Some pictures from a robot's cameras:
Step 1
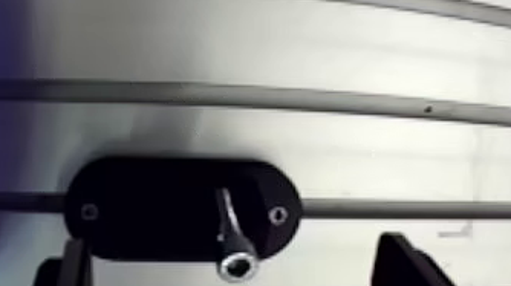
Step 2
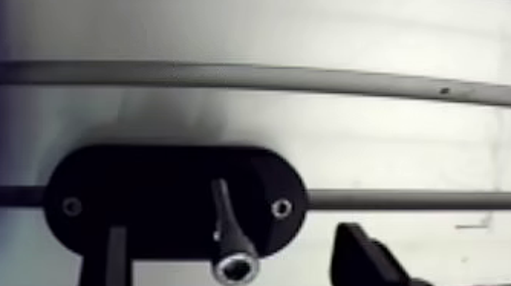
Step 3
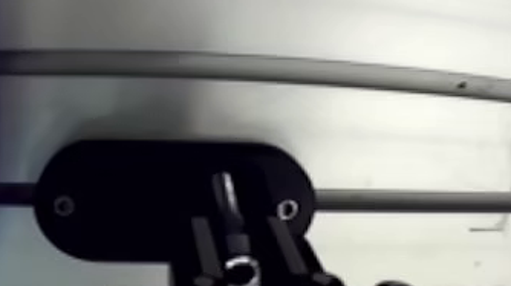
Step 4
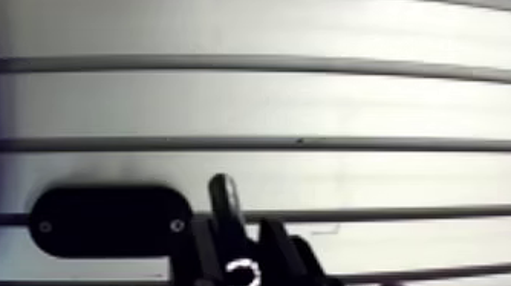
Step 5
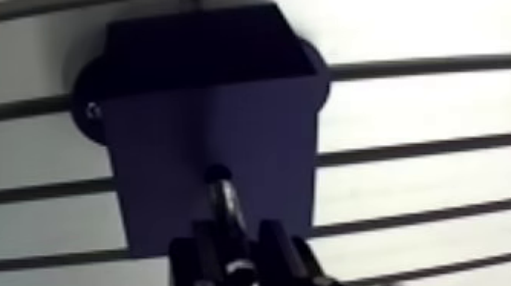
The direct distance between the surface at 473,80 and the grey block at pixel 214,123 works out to 161 millimetres.
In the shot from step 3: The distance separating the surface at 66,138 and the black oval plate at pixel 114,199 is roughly 29 millimetres.
